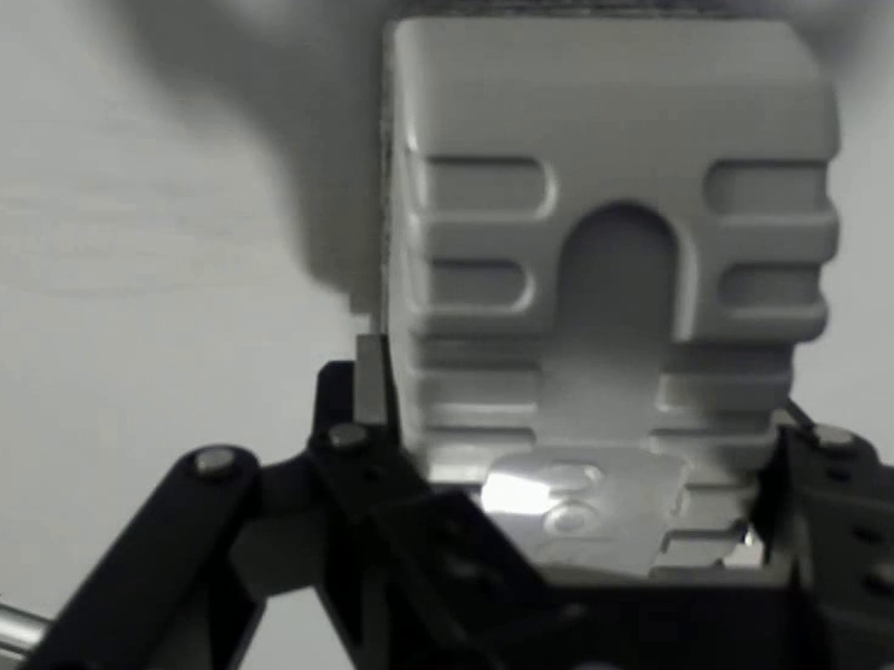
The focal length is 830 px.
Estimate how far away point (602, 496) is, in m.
0.128
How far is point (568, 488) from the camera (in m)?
0.127
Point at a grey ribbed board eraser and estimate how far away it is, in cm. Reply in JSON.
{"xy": [615, 143], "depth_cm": 10.6}
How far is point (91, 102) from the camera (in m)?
0.139
